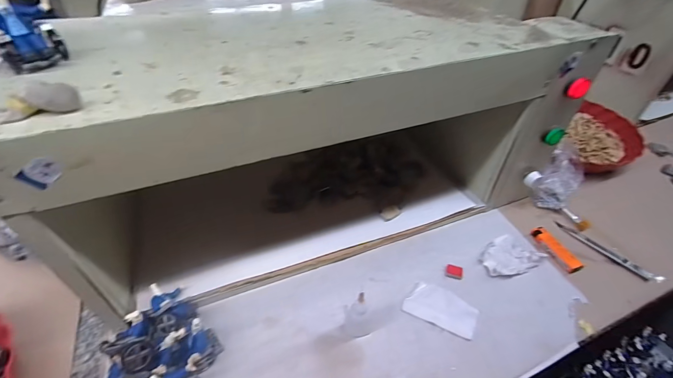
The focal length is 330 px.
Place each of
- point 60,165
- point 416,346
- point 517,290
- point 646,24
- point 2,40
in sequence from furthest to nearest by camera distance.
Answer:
point 646,24, point 517,290, point 416,346, point 2,40, point 60,165

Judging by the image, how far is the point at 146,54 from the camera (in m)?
0.339

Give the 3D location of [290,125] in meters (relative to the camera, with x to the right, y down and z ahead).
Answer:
(-0.043, -0.058, 0.303)

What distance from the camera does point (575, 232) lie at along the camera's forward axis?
1.723ft

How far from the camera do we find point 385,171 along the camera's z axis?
0.599 m

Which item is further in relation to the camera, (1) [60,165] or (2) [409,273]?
(2) [409,273]

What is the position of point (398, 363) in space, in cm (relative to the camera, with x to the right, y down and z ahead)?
(7.3, 20.5, 38.6)

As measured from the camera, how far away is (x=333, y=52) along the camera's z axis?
347 mm

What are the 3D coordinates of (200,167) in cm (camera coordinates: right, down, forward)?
(-12.0, -1.9, 29.0)

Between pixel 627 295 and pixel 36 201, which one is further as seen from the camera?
pixel 627 295

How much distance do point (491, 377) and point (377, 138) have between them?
1.406 feet

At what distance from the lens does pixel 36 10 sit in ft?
0.969

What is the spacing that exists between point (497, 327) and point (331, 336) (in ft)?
0.687

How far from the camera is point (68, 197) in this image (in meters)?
0.271

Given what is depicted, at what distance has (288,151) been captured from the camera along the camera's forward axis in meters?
0.315

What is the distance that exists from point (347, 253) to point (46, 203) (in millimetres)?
341

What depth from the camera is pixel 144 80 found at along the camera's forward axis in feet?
0.966

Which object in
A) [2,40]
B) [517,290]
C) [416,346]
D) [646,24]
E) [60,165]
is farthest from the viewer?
[646,24]

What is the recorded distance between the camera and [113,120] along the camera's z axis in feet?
0.823

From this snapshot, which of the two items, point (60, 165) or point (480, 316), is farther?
point (480, 316)

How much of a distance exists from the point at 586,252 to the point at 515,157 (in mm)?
187

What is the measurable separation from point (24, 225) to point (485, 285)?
51.6 centimetres

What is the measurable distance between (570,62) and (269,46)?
14.33 inches
